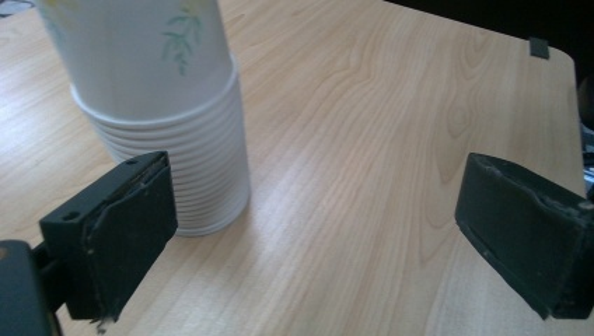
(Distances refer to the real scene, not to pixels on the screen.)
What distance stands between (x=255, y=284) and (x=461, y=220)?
5.01 inches

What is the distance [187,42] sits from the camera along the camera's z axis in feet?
0.355

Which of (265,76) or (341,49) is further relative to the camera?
(341,49)

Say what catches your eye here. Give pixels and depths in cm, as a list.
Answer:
- stacked cups (174, 140): 13.0 cm

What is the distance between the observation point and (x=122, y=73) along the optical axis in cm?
10.6

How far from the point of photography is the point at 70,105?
10.38 inches

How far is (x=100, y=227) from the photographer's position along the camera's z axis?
0.063 meters

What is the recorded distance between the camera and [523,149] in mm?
264

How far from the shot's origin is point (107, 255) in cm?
6.5

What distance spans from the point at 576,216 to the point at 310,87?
258 mm

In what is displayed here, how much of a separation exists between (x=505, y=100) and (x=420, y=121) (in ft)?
0.345

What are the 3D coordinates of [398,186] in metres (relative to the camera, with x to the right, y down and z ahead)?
(0.077, 0.014, 0.229)

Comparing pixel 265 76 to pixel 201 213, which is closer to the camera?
pixel 201 213

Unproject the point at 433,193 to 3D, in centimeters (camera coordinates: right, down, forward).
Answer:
(10.2, 1.9, 22.7)

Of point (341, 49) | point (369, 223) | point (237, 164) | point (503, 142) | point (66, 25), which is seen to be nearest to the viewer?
point (66, 25)

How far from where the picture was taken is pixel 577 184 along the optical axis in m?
0.241

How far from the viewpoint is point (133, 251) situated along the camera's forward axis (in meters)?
0.073

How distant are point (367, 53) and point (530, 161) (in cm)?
19.2
